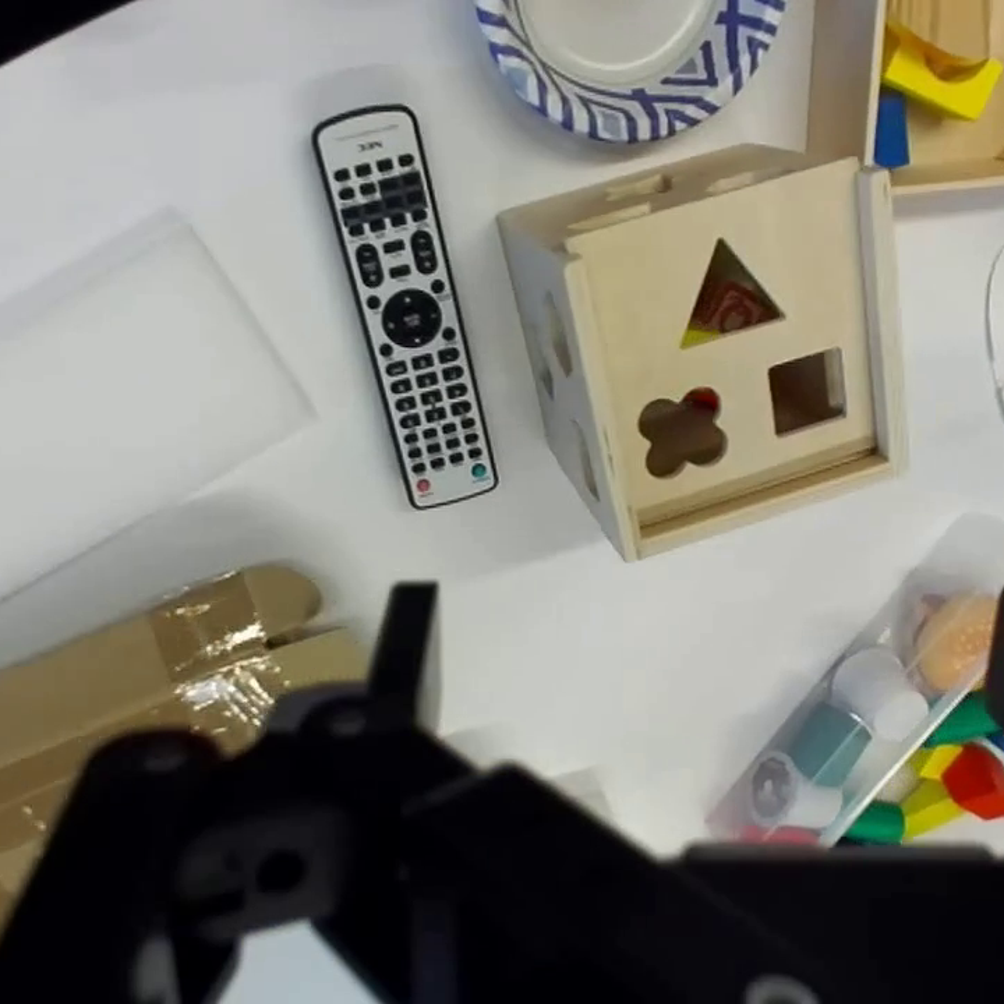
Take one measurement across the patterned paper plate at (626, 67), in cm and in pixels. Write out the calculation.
Real size ≈ 12.3 cm
Edges: (501, 71), (756, 71)
Apparent size = 756 - 501 = 255 px
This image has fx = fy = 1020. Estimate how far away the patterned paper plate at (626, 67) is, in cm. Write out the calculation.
Depth = focal length × real size / apparent size = 1020 × 12.3 / 255 = 49.2 cm
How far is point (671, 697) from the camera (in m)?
0.67
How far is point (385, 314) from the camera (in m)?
0.51
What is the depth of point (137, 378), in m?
0.52
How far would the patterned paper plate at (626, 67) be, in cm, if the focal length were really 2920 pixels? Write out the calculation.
Depth = focal length × real size / apparent size = 2920 × 12.3 / 255 = 140.8 cm
